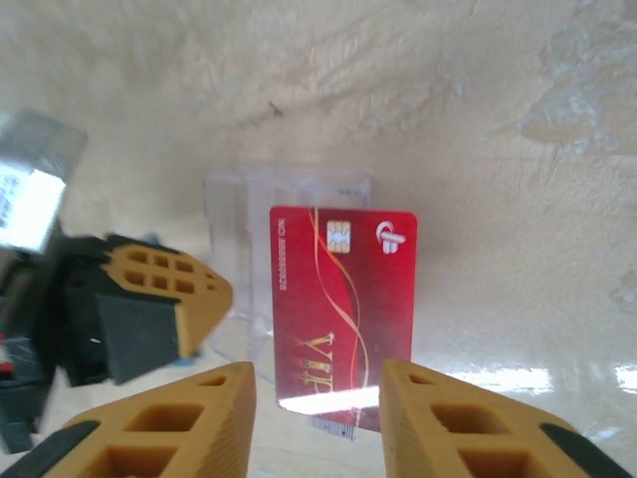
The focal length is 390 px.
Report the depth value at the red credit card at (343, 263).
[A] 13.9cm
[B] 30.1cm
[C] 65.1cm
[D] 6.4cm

A

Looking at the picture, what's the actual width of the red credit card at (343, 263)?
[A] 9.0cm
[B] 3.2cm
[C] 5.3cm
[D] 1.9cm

C

